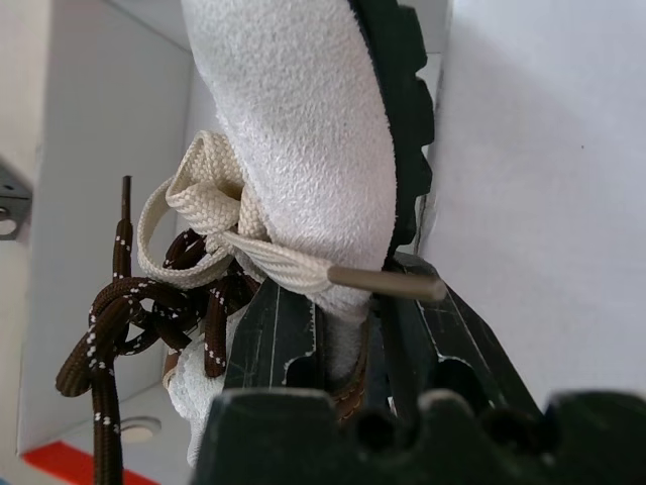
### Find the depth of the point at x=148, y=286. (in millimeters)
98

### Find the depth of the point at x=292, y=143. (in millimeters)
62

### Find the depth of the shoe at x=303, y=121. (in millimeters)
61

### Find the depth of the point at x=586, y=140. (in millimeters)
156

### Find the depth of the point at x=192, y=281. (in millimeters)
100

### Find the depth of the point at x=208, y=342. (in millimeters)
95

